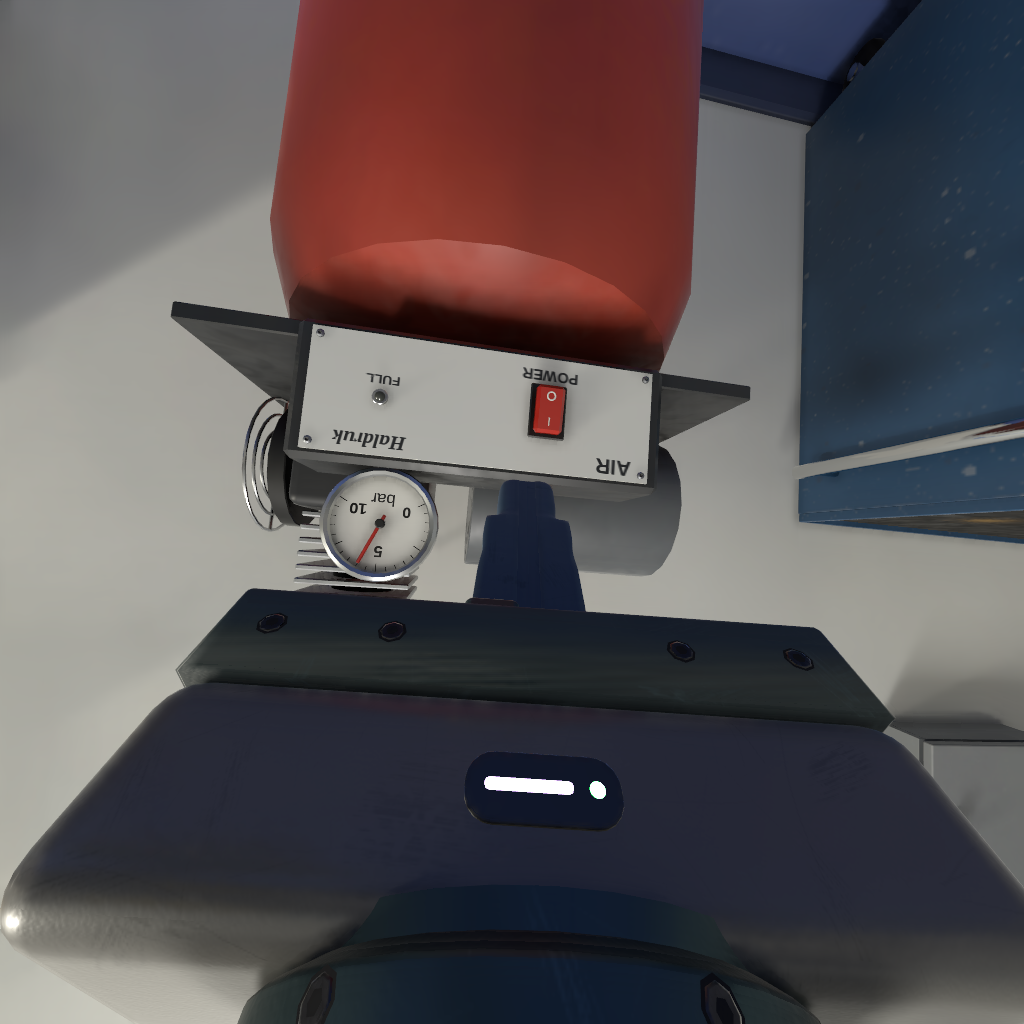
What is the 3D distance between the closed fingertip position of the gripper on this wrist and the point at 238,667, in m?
0.116

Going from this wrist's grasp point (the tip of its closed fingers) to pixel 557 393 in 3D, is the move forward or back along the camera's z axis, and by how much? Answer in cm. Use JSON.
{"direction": "forward", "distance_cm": 9.0}

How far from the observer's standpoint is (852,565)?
0.816 metres

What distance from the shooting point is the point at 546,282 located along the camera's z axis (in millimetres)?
267

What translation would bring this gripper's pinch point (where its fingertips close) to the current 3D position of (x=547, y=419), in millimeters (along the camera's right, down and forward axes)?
(17, -54, 90)

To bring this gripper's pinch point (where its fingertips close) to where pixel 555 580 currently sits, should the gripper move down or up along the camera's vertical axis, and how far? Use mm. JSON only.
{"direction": "down", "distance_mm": 22}

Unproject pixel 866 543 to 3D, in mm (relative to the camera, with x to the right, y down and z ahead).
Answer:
(726, 65, 824)

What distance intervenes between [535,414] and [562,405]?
0.72 inches

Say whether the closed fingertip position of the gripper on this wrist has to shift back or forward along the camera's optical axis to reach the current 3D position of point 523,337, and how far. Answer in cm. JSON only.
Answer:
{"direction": "forward", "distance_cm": 13.8}

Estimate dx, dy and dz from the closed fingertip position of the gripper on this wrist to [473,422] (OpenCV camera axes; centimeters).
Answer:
(-3.0, -5.3, 9.1)

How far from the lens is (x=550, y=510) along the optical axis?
0.457 feet

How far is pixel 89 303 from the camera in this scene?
64.6cm

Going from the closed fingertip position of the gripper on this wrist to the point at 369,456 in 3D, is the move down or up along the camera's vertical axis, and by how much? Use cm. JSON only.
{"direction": "up", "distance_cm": 3.0}

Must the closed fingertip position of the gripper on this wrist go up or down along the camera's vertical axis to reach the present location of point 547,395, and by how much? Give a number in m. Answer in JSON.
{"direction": "up", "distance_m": 0.069}

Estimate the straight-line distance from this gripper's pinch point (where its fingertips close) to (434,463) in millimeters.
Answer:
106

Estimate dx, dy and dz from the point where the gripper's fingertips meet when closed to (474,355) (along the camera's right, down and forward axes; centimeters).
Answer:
(-2.9, -9.6, 9.4)

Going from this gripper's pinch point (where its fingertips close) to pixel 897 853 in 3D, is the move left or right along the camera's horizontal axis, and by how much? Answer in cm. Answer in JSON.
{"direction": "right", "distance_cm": 3.8}

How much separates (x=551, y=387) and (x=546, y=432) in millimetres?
28

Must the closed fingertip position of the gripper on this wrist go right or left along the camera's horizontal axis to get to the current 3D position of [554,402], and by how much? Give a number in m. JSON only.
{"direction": "right", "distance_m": 0.022}

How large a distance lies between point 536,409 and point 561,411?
0.016m
